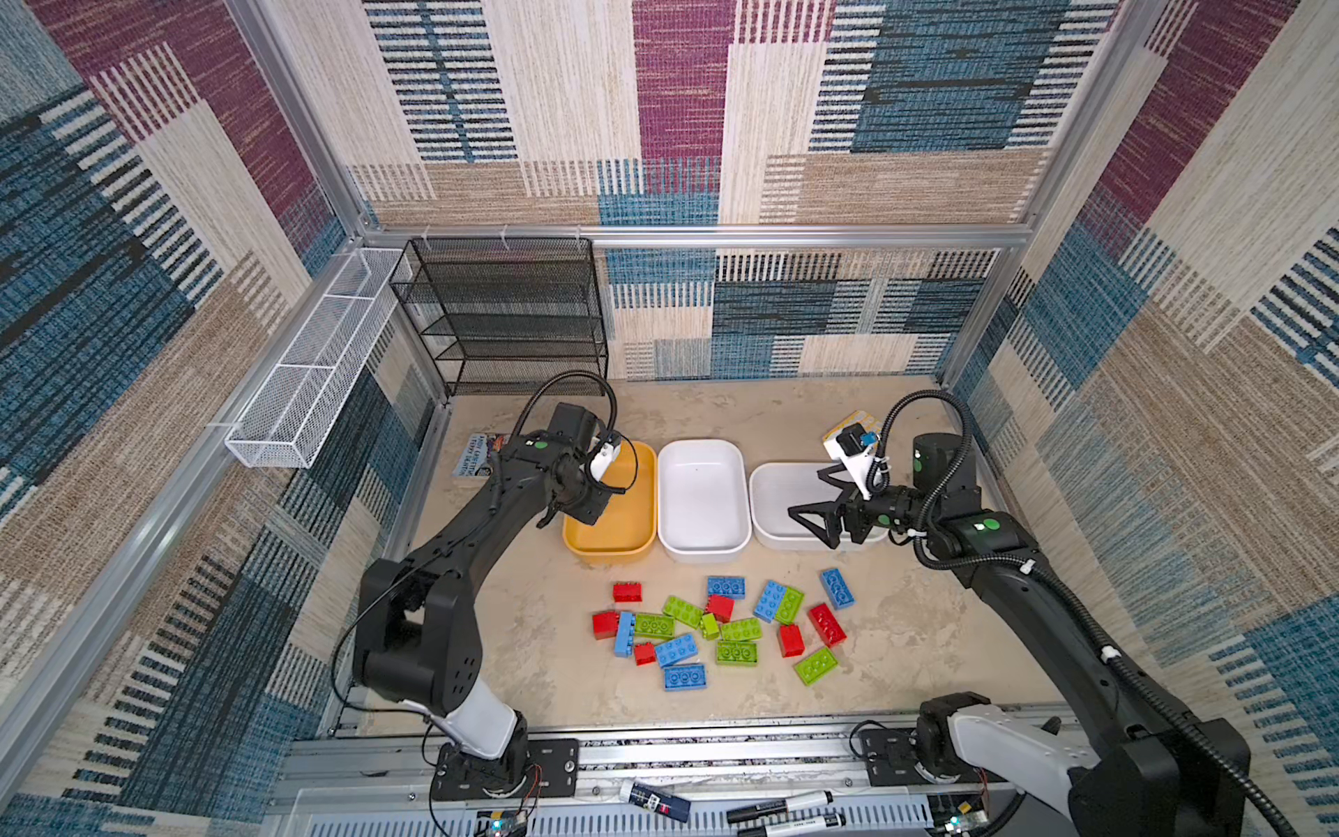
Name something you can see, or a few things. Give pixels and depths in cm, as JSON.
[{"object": "green lego plate", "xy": [818, 665], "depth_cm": 83.0}]
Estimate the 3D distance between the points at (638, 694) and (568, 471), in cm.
39.4
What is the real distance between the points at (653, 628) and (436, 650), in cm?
46.1
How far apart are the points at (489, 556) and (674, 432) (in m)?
0.662
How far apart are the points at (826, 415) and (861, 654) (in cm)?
52.5
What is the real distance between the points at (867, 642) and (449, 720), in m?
0.637
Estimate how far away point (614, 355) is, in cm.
121.5
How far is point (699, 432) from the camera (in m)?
1.154
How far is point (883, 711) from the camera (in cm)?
81.2
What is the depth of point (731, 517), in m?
0.999
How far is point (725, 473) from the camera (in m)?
1.064
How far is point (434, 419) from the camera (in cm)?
123.6
